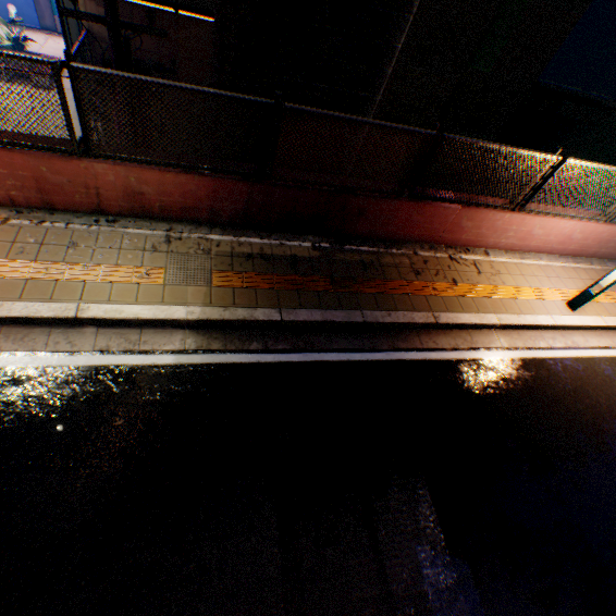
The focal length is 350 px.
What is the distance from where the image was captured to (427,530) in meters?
4.33

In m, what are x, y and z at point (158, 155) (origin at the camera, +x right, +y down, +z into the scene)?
(-2.13, -2.18, 4.79)

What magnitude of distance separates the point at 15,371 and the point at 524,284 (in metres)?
8.84

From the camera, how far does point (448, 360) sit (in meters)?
6.00

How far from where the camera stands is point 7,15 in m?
19.4

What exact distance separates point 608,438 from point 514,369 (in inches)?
66.9

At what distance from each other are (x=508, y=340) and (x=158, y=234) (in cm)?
655

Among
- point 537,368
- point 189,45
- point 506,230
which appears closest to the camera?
point 537,368

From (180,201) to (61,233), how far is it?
71.5 inches

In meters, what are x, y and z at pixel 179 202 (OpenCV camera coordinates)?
(-2.11, -1.72, 5.53)

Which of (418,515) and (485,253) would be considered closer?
(418,515)

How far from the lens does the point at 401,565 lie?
4.04m

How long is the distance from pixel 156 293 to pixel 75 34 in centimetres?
1537

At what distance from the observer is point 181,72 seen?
44.1 feet

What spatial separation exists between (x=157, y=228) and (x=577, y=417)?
7663mm

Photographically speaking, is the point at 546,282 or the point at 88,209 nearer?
the point at 88,209

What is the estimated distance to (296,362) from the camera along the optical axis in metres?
5.17

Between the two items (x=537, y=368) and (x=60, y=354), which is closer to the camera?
(x=60, y=354)

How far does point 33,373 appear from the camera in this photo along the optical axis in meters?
4.09

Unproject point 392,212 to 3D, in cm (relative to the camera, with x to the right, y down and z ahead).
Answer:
(156, -179, 651)

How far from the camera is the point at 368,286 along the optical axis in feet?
20.3

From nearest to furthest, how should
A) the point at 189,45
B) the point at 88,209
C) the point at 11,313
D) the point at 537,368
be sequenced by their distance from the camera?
1. the point at 11,313
2. the point at 88,209
3. the point at 537,368
4. the point at 189,45

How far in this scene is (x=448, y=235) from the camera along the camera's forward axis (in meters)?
7.30
